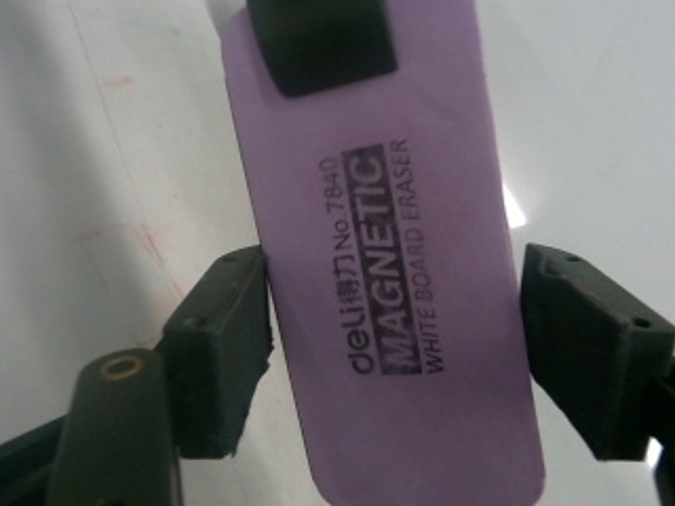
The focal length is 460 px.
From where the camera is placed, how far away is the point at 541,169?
204 millimetres

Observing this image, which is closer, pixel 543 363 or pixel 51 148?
pixel 543 363

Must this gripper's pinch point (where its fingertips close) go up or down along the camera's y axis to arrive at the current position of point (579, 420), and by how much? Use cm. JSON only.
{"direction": "down", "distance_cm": 2.1}

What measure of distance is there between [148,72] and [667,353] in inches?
8.86

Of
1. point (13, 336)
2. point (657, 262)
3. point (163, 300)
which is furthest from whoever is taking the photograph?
point (657, 262)

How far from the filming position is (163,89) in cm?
21.6

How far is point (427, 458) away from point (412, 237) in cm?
4.4

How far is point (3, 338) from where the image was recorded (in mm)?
133

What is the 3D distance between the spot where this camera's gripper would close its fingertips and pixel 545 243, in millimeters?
116

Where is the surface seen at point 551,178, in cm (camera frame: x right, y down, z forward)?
(9.7, -3.4, 20.2)

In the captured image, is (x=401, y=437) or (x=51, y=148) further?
(x=51, y=148)

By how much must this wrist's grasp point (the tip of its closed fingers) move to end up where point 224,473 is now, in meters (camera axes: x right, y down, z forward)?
(-0.050, 0.066, 0.040)

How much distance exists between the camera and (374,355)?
8.9cm

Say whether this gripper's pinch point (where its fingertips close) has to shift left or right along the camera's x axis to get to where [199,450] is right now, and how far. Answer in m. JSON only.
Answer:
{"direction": "left", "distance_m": 0.034}

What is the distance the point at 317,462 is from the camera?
3.66 inches

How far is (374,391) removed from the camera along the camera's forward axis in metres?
0.09

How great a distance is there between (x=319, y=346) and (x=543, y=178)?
15.7cm

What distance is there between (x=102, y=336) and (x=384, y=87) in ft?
0.40

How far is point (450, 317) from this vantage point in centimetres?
8.5

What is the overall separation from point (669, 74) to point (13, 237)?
0.27 metres

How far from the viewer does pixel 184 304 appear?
0.08 m

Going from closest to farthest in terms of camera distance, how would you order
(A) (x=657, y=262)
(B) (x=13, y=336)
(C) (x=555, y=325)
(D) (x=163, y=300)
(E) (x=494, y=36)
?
(C) (x=555, y=325) → (B) (x=13, y=336) → (D) (x=163, y=300) → (A) (x=657, y=262) → (E) (x=494, y=36)

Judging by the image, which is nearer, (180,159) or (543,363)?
(543,363)

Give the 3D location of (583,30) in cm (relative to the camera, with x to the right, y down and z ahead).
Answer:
(11.8, -10.6, 21.3)

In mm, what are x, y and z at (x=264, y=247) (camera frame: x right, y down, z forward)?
(-14, -1, 91)

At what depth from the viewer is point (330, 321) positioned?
8.9 cm
